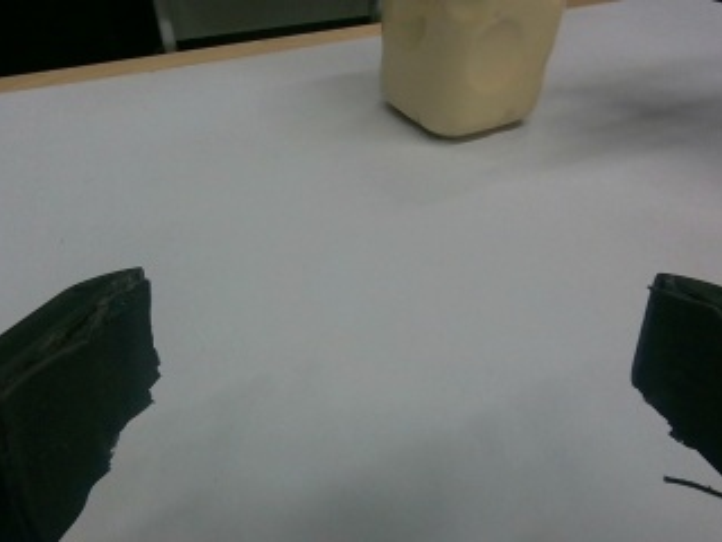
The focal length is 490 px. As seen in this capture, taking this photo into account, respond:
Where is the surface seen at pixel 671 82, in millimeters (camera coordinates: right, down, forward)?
(237, -144, 378)

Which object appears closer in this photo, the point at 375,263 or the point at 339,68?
the point at 375,263

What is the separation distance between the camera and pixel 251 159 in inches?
10.90

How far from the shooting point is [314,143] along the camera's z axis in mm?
292

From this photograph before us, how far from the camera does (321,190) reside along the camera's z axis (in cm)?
25.5

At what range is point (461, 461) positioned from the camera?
149 millimetres

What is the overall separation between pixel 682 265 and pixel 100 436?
23.6 centimetres

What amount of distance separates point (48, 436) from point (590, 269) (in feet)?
0.69

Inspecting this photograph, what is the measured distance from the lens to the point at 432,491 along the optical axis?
14.2 cm

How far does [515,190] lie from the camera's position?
0.26 meters

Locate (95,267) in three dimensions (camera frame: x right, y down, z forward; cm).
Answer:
(-11.5, -0.1, 20.6)

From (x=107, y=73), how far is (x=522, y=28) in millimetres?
339

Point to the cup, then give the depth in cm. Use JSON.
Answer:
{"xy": [468, 59], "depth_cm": 25.9}

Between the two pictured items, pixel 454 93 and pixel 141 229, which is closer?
pixel 141 229

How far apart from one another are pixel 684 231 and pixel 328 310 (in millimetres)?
178

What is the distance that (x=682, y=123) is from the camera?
0.33 meters

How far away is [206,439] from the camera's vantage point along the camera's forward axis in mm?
151
